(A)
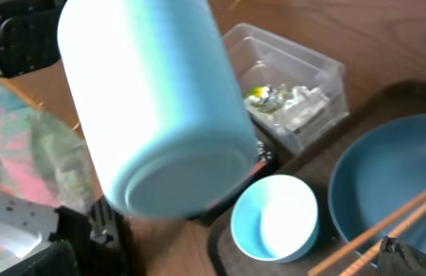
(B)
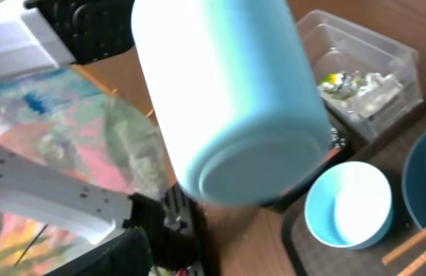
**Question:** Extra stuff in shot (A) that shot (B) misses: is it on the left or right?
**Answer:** right

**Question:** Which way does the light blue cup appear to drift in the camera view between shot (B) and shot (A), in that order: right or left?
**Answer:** left

